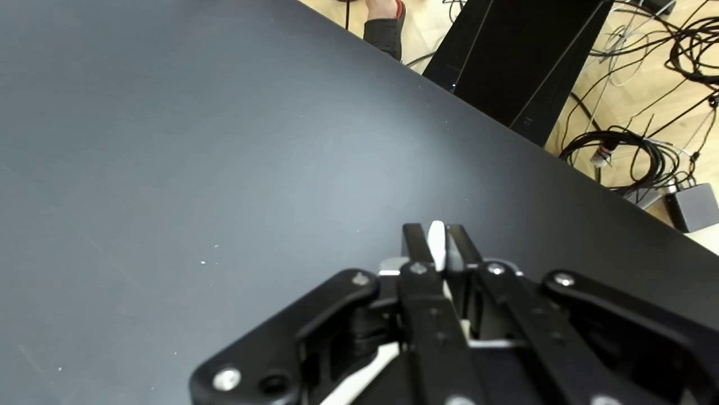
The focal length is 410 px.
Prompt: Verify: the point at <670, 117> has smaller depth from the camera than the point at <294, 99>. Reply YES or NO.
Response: NO

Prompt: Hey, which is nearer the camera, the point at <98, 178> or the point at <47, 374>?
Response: Should be the point at <47, 374>.

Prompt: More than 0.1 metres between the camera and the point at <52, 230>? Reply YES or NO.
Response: YES

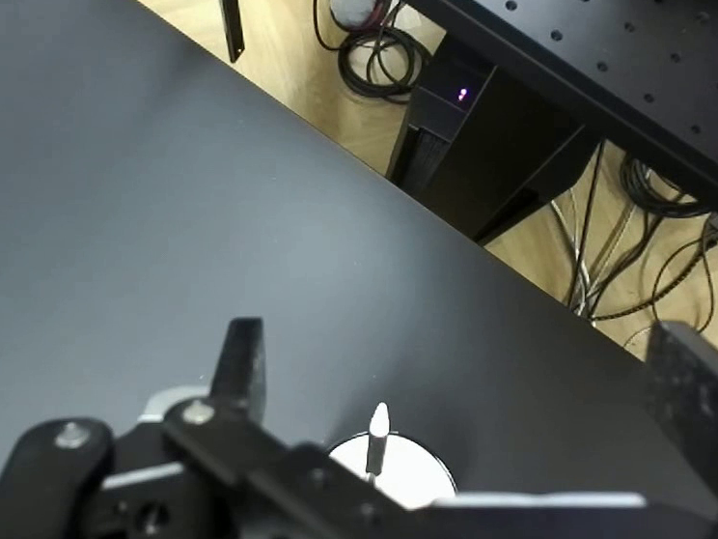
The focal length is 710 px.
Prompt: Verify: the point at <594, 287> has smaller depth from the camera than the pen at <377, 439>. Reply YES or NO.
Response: NO

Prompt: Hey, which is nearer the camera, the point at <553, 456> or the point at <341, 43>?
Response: Should be the point at <553, 456>.

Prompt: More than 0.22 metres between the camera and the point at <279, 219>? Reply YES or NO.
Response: YES

